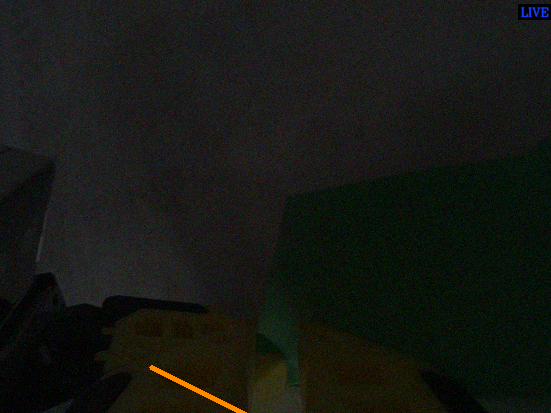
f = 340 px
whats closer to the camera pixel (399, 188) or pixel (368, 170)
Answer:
pixel (399, 188)
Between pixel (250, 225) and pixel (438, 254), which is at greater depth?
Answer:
pixel (250, 225)
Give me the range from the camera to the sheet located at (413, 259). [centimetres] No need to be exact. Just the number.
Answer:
7
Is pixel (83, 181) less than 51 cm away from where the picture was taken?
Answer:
yes
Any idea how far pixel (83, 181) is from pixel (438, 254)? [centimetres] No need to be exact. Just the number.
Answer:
30
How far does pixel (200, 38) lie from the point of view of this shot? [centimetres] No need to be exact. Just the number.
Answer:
16
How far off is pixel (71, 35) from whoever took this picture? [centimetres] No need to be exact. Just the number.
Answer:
29
